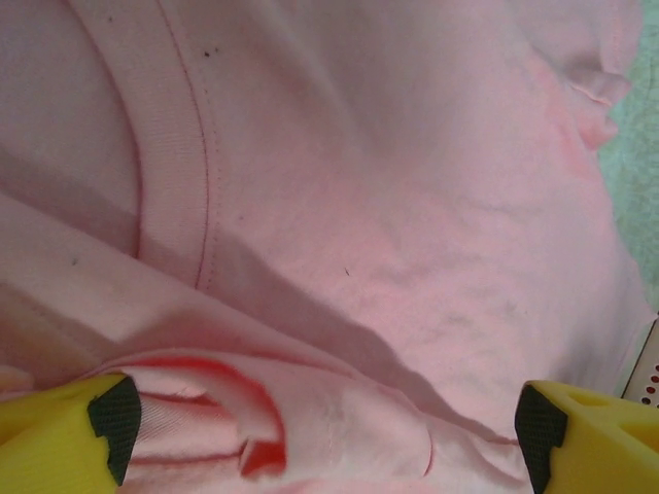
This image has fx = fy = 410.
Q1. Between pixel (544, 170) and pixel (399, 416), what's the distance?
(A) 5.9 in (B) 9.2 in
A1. A

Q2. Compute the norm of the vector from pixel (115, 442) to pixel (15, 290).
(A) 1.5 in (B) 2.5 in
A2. A

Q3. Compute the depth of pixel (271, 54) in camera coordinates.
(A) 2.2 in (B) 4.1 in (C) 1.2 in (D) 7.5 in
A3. B

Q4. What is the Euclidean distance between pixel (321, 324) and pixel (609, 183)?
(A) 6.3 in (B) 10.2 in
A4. B

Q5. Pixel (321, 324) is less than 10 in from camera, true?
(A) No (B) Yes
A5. B

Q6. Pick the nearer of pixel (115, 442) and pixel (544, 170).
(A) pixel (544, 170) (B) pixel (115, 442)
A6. B

